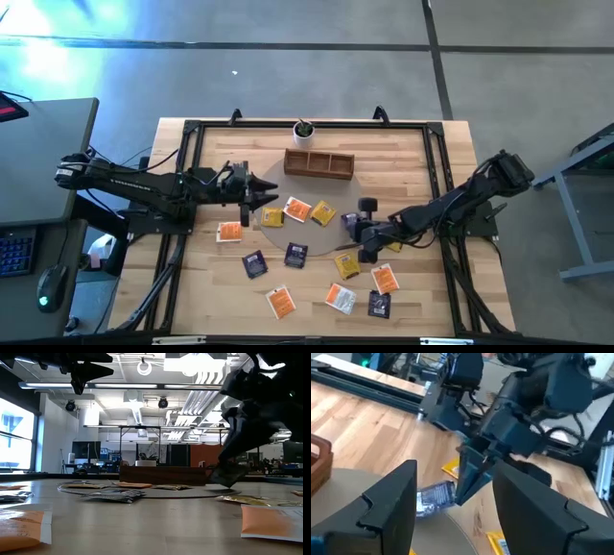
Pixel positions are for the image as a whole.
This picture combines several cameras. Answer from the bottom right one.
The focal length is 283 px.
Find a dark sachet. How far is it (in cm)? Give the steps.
Location: (436, 496)
Opposite edges: (430, 485), (439, 510)
Apparent size = √((439 − 430)² + (510 − 485)²) = 27 px
True size ≈ 3.7 cm
Distance from the camera = focal length × true size ÷ apparent size = 283 × 3.7 ÷ 27 = 38.8 cm
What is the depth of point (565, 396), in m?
0.329
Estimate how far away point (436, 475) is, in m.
0.522
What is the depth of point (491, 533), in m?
0.435
